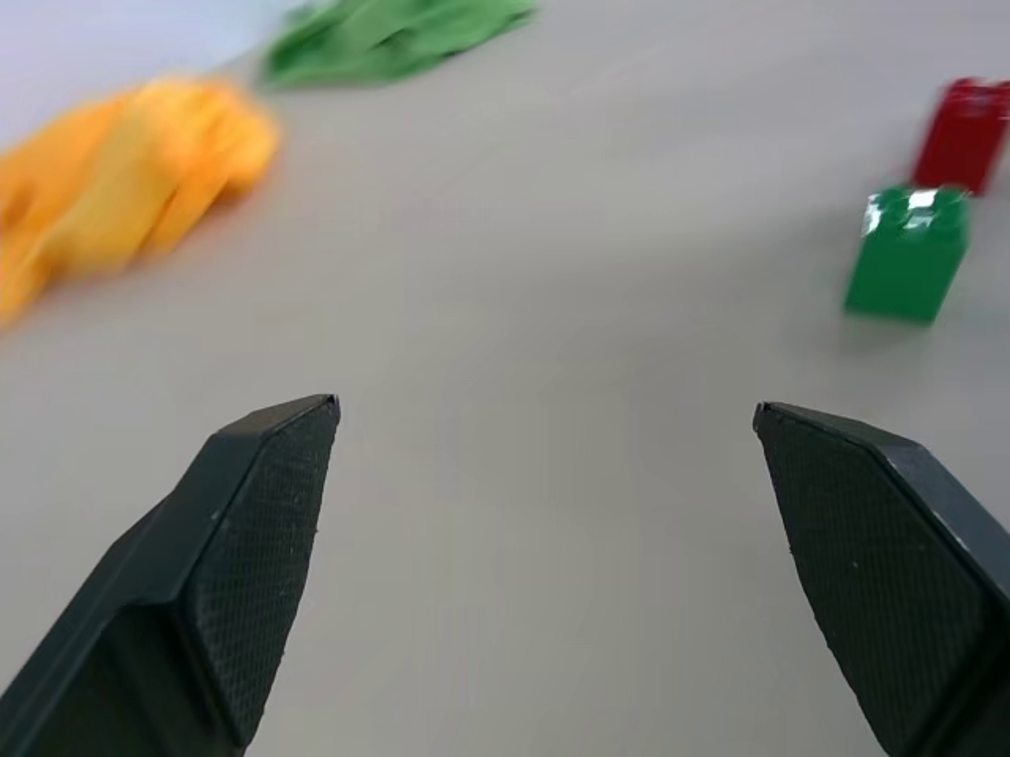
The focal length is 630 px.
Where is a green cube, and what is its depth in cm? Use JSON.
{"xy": [912, 227], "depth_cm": 22.1}
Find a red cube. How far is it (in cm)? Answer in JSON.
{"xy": [963, 145], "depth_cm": 27.6}
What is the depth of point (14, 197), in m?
0.427
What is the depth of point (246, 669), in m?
0.067
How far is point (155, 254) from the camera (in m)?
0.401
